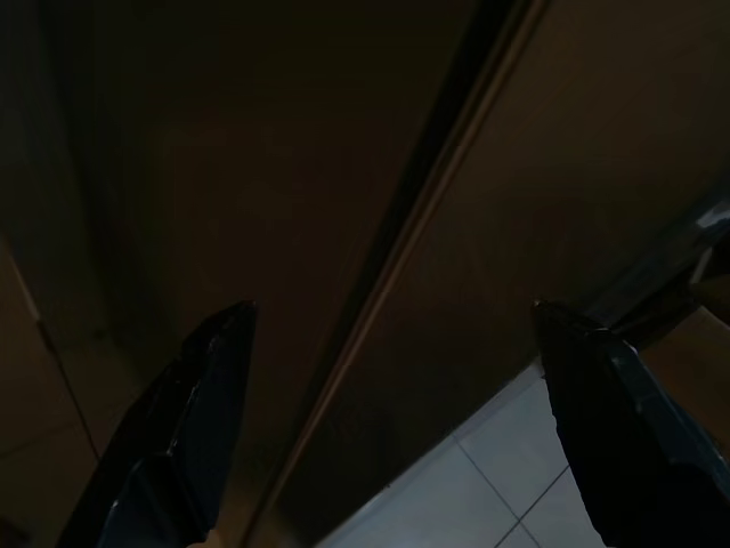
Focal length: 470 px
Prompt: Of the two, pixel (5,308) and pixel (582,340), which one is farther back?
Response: Pixel (5,308) is further away.

